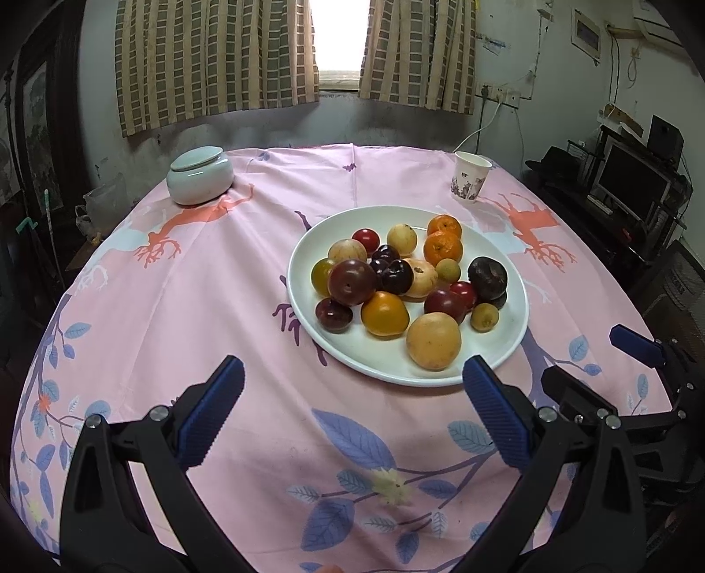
Farther one, the surface at [314, 176] or the surface at [464, 247]?
The surface at [314, 176].
Report the depth value at the surface at [532, 153]. A rough figure will do.
Approx. 1071 mm.
Given the surface at [559, 141] and the surface at [363, 220], return the one farther from the camera.
The surface at [559, 141].
From where the camera sits, does the surface at [580, 299] lie nearer than the surface at [532, 160]?
Yes.
